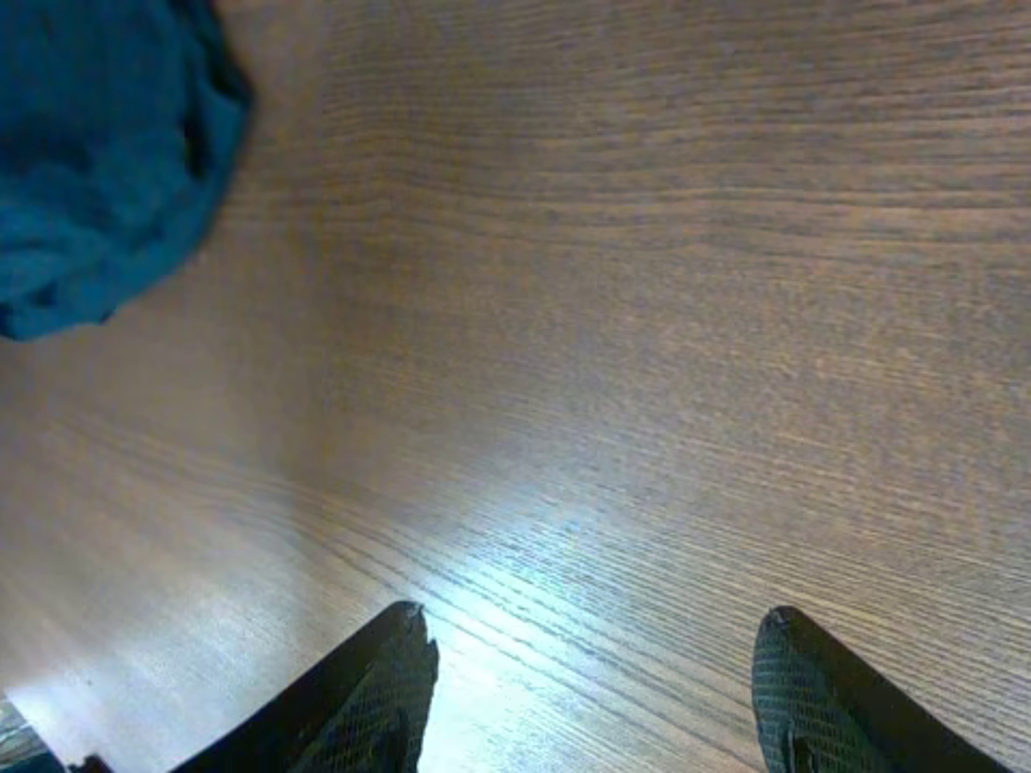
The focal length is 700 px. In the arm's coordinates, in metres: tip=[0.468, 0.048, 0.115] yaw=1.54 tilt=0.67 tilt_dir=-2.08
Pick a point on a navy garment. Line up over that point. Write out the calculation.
Navy garment: at (78, 95)
Spot straight below the gripper: (845, 460)
Error right in the image ≈ -0.402 m
Error up in the image ≈ 0.150 m
Image right, in the arm's axes = (cos(yaw), sin(yaw)) = (cos(1.54), sin(1.54)) = (0.031, 1.000)
Image up, in the arm's axes = (-sin(yaw), cos(yaw)) = (-1.000, 0.031)
Move = error right × image right + error up × image up = -0.402 × (0.031, 1.000) + 0.150 × (-1.000, 0.031) = (-0.162, -0.397) m
Goal = tip + move = (0.468, 0.048) + (-0.162, -0.397) = (0.306, -0.349) m
Distance to move = √((-0.162)² + (-0.397)²) = 0.429 m
Lined up before the move (within 0.02 m)? 0.429 ≥ 0.02, so no
